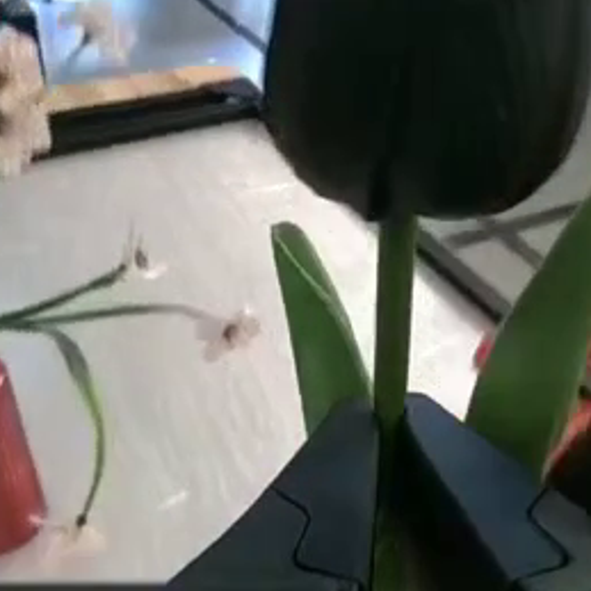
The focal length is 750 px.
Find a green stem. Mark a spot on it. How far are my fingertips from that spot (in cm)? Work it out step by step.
Where the fingertips would meet: pixel (398, 436), depth ≈ 10.9 cm
Green stem: pixel (400, 229), depth ≈ 9.5 cm
Ahead = object depth - fingertip depth = 9.5 - 10.9 = -1.4 cm
Right of the fingertips ≈ -0.1 cm
Down from the fingertips ≈ -2.9 cm
Distance = √(ahead² + right² + down²) = √((-1.4)² + (-0.1)² + (-2.9)²) = 3.2 cm
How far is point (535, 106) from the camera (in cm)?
8.4
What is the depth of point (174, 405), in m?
0.526
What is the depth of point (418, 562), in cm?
9.0
